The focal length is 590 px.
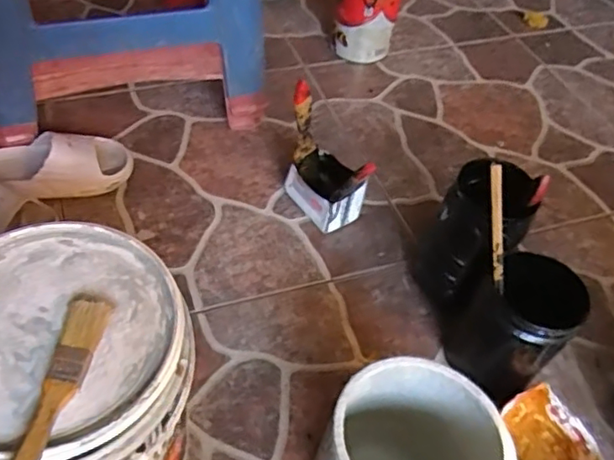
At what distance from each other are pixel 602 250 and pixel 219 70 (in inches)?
21.30

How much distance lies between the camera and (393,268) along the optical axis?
2.321 feet

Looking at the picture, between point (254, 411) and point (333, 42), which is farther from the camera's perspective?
point (333, 42)

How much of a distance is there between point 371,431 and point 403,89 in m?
0.586

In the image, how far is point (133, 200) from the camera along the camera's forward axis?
720 mm

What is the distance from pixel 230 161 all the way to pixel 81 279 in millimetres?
403

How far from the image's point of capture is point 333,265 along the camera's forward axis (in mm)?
696

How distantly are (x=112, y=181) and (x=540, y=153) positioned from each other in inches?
24.02

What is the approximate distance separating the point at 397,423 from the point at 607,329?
29.9 centimetres

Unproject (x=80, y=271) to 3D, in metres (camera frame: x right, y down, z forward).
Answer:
(-0.166, 0.030, 0.415)

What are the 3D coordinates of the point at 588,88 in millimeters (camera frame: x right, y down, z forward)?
(466, -237, 1026)

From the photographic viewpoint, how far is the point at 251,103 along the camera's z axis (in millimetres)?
808

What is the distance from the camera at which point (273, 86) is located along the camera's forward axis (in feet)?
2.995

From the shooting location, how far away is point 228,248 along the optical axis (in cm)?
68.7

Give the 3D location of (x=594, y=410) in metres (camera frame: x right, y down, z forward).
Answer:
(0.284, 0.180, 0.617)

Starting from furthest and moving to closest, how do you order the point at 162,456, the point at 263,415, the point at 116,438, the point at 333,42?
the point at 333,42
the point at 263,415
the point at 162,456
the point at 116,438

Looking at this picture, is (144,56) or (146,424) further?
(144,56)

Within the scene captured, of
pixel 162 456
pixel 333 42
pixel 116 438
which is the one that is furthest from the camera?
pixel 333 42

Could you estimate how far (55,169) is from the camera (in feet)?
2.224

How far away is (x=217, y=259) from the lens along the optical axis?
2.210ft

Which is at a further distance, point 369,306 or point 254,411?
point 369,306

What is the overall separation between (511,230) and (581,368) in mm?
192

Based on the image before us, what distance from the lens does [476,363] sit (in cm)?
59.1
